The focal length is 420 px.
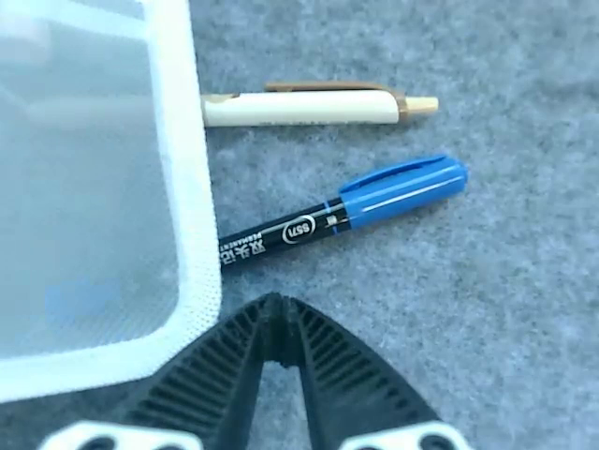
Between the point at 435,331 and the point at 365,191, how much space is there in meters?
0.050

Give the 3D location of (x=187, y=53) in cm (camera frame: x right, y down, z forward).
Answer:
(-3.7, -5.1, 12.6)

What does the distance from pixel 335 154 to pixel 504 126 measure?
0.059 m

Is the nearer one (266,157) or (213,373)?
(213,373)

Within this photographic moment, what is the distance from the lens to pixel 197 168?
4.85 inches

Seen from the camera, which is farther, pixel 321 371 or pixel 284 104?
pixel 284 104

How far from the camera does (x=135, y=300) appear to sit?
5.22 inches

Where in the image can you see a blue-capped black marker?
(355,211)

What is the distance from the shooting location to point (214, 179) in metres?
0.147

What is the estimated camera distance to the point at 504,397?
132 millimetres

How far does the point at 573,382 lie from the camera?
0.433 feet

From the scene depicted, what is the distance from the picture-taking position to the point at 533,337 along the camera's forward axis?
13.5 cm

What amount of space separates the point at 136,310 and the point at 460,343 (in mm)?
103

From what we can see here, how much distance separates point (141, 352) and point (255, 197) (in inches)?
2.35

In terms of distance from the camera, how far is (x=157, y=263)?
5.32 inches

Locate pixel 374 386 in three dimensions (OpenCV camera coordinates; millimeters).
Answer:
(14, 34, 90)

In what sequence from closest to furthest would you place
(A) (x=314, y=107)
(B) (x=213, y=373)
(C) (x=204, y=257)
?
(B) (x=213, y=373) → (C) (x=204, y=257) → (A) (x=314, y=107)

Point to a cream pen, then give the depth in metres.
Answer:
(309, 107), 0.142 metres

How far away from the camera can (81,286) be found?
0.134 m
